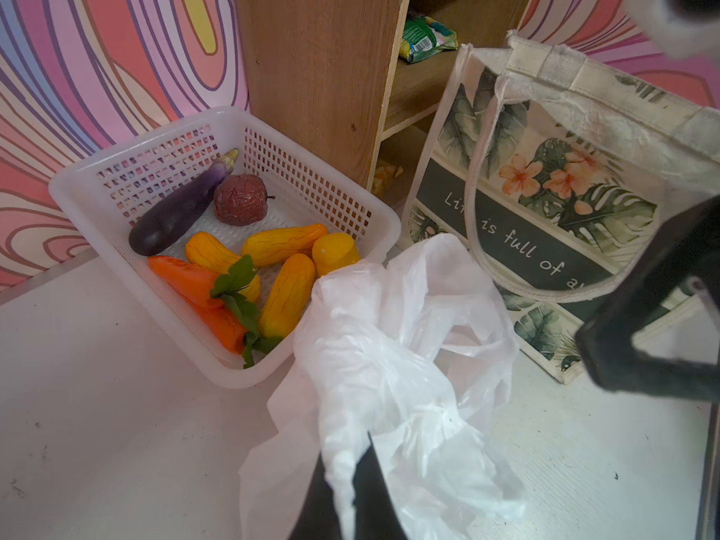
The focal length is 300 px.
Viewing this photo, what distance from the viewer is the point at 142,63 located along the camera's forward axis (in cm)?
36.0

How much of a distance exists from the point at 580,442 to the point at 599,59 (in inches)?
21.10

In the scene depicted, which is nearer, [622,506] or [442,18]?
[622,506]

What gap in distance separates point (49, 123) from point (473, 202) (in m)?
0.49

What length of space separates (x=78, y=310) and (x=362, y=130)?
15.90 inches

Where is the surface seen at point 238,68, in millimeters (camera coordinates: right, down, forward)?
(-187, -290, 451)

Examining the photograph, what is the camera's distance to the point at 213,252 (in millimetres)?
370

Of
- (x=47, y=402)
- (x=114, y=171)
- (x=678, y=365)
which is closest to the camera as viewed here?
(x=678, y=365)

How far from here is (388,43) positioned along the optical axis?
0.920 feet

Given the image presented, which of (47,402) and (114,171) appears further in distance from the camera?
(114,171)

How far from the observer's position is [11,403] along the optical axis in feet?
0.97

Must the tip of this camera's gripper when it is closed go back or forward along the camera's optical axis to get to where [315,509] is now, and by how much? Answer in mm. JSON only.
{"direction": "back", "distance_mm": 33}

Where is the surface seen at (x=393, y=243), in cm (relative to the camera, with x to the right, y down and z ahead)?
(3.8, -2.9, 35.4)

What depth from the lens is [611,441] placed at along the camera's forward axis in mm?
368

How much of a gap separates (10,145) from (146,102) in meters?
0.15

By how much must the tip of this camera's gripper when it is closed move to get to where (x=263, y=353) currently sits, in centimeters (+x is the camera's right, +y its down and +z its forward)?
(-10.8, 4.2, 25.5)

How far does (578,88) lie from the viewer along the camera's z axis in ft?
1.19

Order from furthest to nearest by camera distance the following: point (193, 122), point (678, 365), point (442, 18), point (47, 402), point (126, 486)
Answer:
point (442, 18) > point (193, 122) > point (47, 402) > point (126, 486) > point (678, 365)

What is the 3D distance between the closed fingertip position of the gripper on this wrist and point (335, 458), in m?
0.02

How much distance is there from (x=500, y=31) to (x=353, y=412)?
0.59m

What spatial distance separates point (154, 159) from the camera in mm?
409

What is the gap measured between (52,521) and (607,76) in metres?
0.69

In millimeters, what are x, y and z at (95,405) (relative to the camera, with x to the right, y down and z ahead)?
(-279, 133, 306)

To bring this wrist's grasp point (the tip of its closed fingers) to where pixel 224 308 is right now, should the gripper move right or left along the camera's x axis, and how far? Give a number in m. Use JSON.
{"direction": "left", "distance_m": 0.151}

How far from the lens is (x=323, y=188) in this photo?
422 millimetres

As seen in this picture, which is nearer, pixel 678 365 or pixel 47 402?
pixel 678 365

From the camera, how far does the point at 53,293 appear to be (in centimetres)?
36.6
